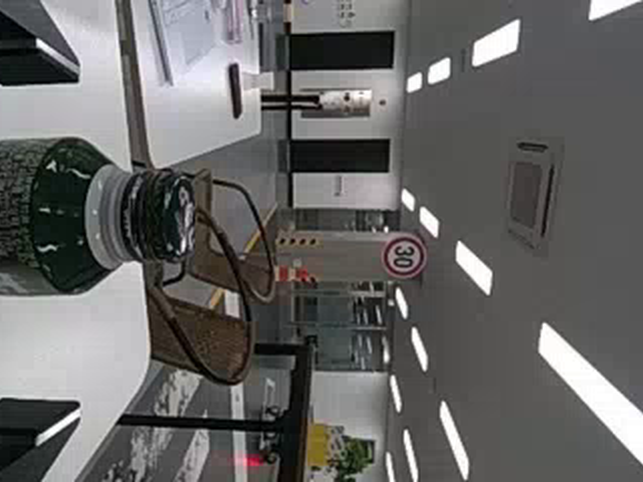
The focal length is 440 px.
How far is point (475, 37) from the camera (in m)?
4.96
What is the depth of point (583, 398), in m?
2.90
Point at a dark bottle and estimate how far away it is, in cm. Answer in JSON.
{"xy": [43, 215], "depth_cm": 15.8}
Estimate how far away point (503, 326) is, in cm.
418.2
